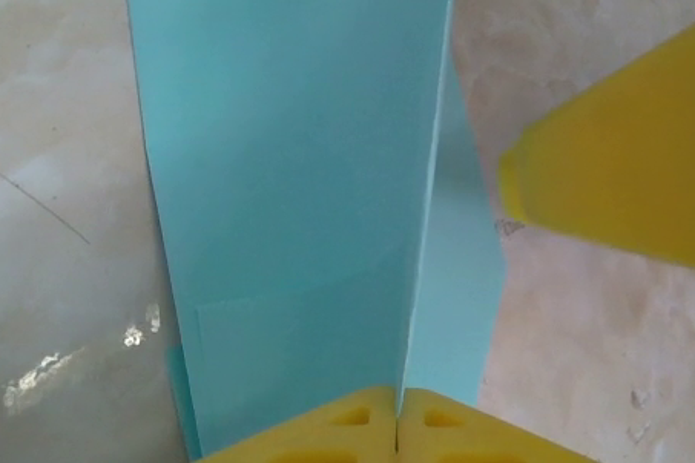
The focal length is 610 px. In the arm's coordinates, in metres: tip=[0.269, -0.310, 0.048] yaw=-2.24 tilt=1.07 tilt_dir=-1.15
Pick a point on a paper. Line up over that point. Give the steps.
Paper: pixel (296, 71)
Where the gripper would land: (287, 429)
Error right in the image ≈ -0.006 m
Error up in the image ≈ 0.082 m
Image right, in the arm's axes = (cos(yaw), sin(yaw)) = (cos(-2.24), sin(-2.24)) = (-0.620, -0.784)
Image up, in the arm's axes = (-sin(yaw), cos(yaw)) = (0.784, -0.620)
Move = error right · image right + error up · image up = -0.006 · (-0.620, -0.784) + 0.082 · (0.784, -0.620) = (0.068, -0.046) m
Goal = tip + move = (0.269, -0.310) + (0.068, -0.046) = (0.337, -0.356) m
Distance to move = √(0.068² + (-0.046)²) = 0.082 m
Lined up to begin with (within 0.02 m)? 0.082 ≥ 0.02, so no
